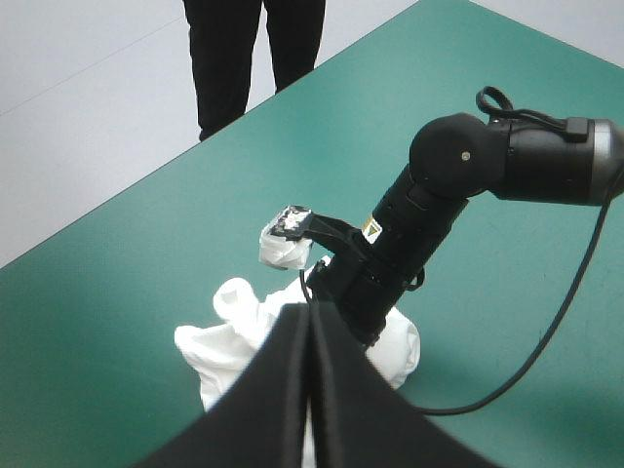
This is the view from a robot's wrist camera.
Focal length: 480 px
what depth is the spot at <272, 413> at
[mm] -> About 71mm.
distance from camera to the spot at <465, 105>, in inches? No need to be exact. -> About 28in.
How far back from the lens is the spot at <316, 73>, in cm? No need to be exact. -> About 80cm.
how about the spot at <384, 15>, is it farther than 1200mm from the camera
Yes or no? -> Yes.
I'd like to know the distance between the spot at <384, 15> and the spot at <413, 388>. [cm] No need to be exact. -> About 201cm.
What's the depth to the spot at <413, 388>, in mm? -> About 489mm.
